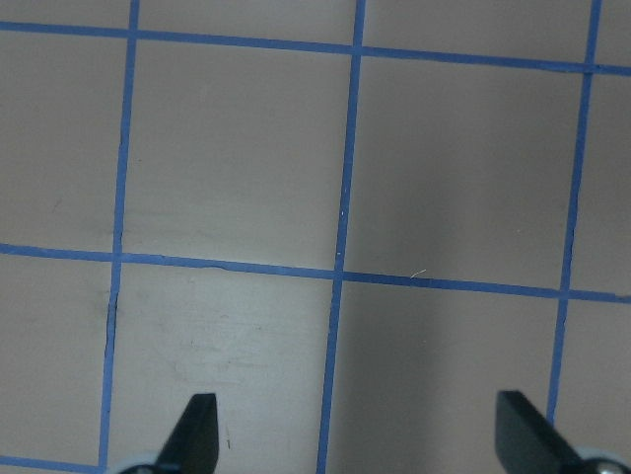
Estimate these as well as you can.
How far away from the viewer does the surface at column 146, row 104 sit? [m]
0.49 metres.

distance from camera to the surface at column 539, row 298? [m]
0.48 metres.

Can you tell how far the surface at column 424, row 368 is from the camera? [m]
0.49 metres.

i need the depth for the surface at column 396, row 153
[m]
0.48 metres.

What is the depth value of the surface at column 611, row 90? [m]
0.48 metres.

